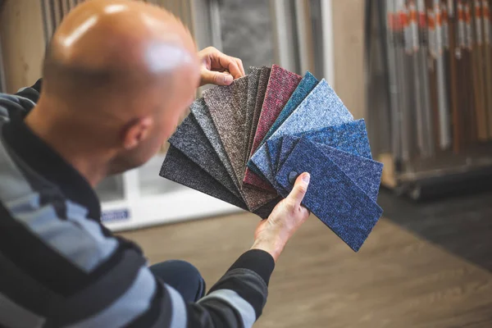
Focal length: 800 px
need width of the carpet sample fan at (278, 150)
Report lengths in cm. approximately 26.5 cm
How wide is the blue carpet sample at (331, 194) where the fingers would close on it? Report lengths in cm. approximately 6.4 cm
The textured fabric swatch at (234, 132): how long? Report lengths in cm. approximately 16.9 cm
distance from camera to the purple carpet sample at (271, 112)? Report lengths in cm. approximately 105.0 cm
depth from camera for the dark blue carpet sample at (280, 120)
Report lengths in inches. approximately 41.1 in
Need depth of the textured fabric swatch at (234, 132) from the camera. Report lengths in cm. approximately 105.5 cm
